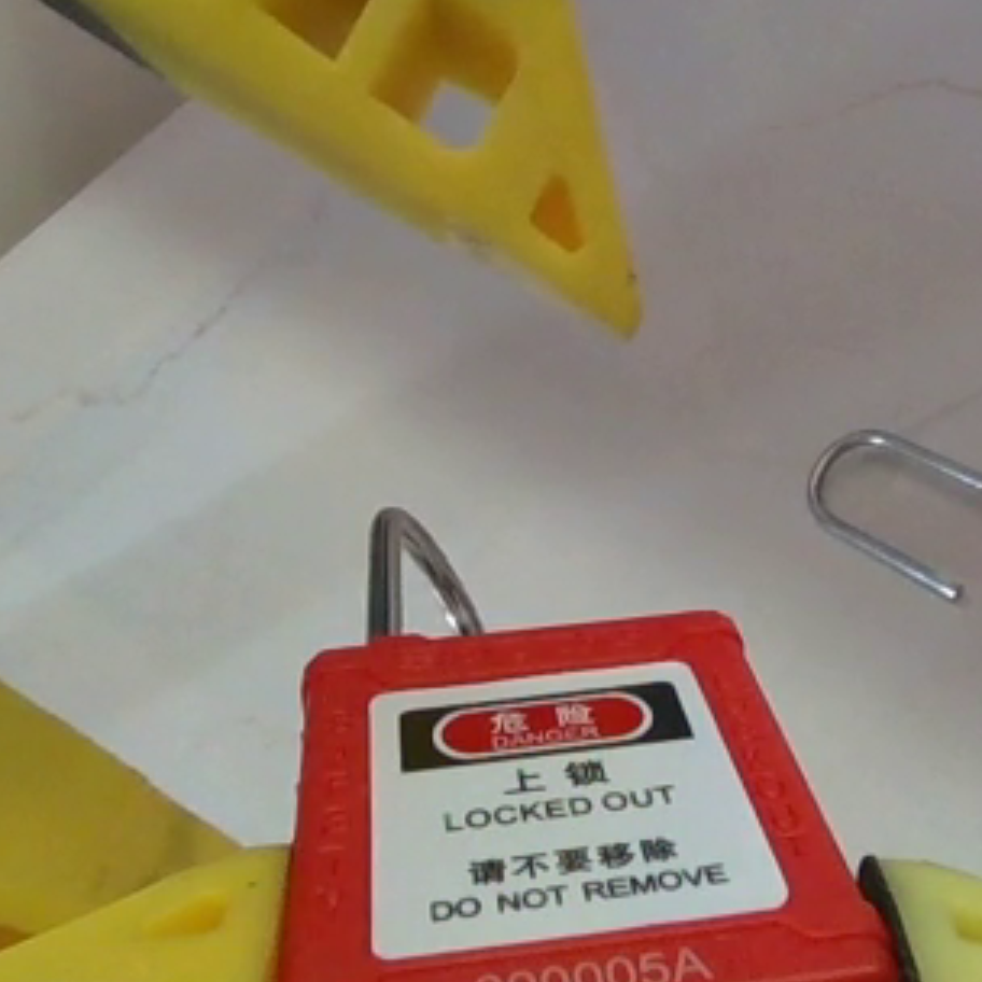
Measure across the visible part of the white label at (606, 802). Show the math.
Real span ~ 2.6 cm
Edge pixels: (372, 828), (742, 787)
Apparent span = sqrt((742 - 372)**2 + (828 - 787)**2) = 372 px
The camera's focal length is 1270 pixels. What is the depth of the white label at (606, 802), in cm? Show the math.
Depth = focal length * real span / apparent span = 1270 * 2.6 / 372 = 8.9 cm
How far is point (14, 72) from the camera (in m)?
0.68
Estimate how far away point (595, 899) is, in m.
0.08
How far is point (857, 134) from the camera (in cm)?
43.2
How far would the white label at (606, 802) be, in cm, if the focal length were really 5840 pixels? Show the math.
Depth = focal length * real span / apparent span = 5840 * 2.6 / 372 = 40.8 cm
